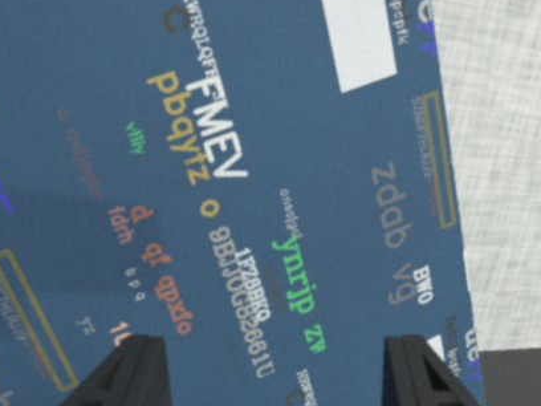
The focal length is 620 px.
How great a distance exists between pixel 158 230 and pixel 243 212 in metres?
0.015

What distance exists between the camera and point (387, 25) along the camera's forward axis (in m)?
0.108

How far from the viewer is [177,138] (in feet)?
0.337

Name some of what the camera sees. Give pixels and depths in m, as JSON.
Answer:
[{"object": "box", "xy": [198, 182], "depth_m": 0.107}]

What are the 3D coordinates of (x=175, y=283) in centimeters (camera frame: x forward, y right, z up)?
(11.2, -1.7, -1.4)

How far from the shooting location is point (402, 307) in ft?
0.431

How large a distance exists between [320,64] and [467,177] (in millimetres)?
101

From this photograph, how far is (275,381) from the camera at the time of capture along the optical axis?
0.127 m

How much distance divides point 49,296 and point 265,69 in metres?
0.053

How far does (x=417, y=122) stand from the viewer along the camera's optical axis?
11.7 centimetres

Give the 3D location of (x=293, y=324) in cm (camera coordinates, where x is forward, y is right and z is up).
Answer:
(12.4, 0.5, -2.4)

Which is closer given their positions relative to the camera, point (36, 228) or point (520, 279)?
point (36, 228)

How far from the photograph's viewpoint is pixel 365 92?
4.36 inches

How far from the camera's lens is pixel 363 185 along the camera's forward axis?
11.8 cm

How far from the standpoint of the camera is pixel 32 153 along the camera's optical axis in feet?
0.316

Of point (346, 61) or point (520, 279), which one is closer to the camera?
point (346, 61)
